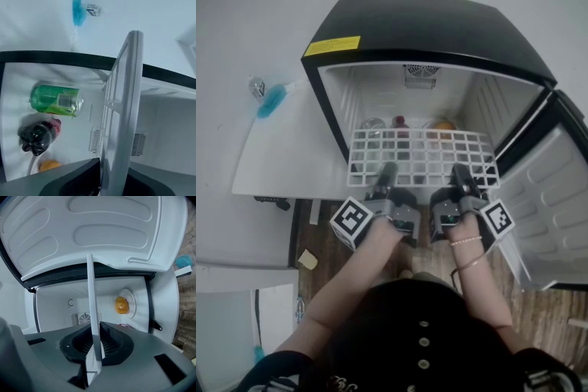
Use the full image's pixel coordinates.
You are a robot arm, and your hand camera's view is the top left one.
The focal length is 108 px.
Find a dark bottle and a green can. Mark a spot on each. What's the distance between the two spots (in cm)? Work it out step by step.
Dark bottle: pixel (39, 133), depth ≈ 18.3 cm
Green can: pixel (54, 98), depth ≈ 20.8 cm
Difference across the image ≈ 7.1 cm
Depth difference = 20.8 - 18.3 = 2.5 cm
Total distance = √(difference across the image² + depth difference²) = √(7.1² + 2.5²) = 7.5 cm
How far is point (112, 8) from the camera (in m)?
0.56
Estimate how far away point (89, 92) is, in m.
0.35
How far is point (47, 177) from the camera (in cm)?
6.6
